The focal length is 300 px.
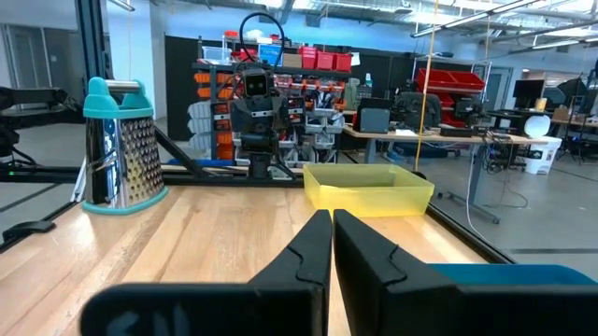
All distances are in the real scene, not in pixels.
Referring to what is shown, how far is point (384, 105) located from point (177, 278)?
2.216m

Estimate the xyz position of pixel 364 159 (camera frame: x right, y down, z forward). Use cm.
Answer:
(58.9, -9.3, 275.2)

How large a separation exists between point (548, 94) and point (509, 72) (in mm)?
687

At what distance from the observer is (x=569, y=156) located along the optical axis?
17.085 ft

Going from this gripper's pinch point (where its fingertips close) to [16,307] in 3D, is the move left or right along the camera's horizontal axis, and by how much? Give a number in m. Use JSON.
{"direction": "left", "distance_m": 0.320}

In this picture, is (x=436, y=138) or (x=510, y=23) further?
(x=510, y=23)

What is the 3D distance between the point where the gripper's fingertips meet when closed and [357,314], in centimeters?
3.8

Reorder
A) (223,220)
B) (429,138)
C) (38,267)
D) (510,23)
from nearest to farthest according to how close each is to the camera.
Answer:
1. (38,267)
2. (223,220)
3. (429,138)
4. (510,23)

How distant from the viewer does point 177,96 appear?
4.328 m

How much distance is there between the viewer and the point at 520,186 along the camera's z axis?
12.954ft

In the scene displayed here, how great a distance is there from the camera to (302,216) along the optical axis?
0.609 meters

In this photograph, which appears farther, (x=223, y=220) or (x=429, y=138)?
(x=429, y=138)

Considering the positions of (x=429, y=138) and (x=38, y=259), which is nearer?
(x=38, y=259)

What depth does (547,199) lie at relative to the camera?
136.16 inches

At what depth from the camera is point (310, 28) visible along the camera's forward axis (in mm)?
4950

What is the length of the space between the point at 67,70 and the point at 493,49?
6852 millimetres

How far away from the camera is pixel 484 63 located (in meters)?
4.993

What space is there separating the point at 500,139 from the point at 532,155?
2362 mm

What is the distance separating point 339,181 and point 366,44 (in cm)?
488.4

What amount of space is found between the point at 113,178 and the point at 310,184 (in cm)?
38.8

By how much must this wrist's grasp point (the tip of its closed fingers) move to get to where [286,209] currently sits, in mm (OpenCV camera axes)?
(-40, 66, 527)

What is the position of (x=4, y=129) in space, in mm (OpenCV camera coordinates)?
(-670, -91, 677)

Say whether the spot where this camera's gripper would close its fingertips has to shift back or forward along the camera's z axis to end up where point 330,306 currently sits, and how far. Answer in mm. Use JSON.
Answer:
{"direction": "forward", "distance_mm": 254}

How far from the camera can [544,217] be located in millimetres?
2956

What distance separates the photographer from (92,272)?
39.3cm

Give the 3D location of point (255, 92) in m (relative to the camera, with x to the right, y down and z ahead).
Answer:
(-0.089, -0.152, 0.598)

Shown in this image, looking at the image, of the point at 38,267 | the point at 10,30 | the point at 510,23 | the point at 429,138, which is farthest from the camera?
the point at 510,23
